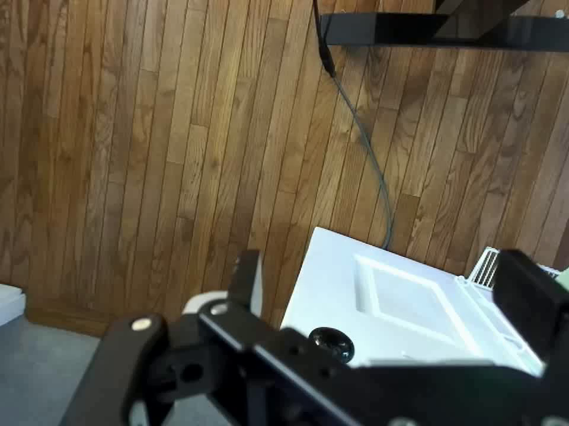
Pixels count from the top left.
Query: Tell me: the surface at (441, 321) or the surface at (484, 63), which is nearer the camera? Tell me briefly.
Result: The surface at (441, 321) is in front.
